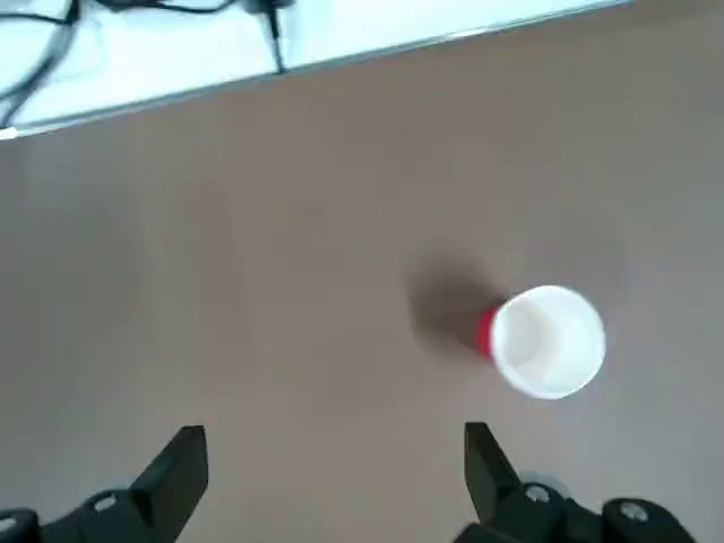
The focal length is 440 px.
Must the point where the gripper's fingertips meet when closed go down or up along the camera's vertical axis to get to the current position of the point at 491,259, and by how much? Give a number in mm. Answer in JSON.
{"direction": "up", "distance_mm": 67}

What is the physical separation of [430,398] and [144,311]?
0.828 ft

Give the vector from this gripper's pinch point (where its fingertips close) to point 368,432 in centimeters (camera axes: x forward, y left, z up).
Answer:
(20.7, -1.2, -7.7)

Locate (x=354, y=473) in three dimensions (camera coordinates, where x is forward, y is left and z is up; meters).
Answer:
(0.359, 0.007, -0.165)

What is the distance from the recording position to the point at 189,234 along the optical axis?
376mm

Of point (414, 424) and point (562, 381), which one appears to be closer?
point (562, 381)

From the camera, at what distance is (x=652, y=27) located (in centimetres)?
40.2

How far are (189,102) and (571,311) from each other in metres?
0.36

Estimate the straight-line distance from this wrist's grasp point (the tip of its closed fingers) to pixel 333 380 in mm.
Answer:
214

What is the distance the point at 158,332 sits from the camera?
0.37m

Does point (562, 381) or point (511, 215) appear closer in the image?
point (562, 381)

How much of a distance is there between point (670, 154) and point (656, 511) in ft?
1.32

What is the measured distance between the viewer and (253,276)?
1.227 ft

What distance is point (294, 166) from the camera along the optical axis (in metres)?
0.38

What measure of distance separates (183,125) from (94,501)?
0.36 meters

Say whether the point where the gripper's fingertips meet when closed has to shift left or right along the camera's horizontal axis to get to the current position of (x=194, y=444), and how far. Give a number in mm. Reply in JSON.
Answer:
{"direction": "left", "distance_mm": 42}

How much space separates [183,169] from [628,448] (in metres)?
0.45

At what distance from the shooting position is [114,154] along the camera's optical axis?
0.38 meters

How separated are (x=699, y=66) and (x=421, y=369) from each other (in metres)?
0.38

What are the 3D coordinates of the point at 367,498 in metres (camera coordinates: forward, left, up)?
(0.357, -0.003, -0.184)

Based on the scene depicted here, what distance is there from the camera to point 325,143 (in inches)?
15.20

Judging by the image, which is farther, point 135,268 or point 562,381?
point 135,268

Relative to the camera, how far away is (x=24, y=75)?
0.39 metres

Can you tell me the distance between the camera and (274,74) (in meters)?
0.39

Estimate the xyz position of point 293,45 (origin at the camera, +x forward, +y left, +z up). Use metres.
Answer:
(0.396, 0.064, 0.207)
